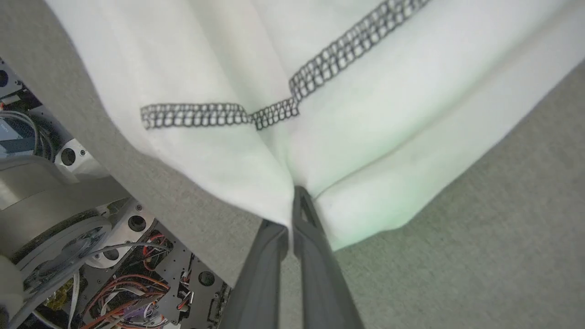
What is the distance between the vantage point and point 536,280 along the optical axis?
3.97 inches
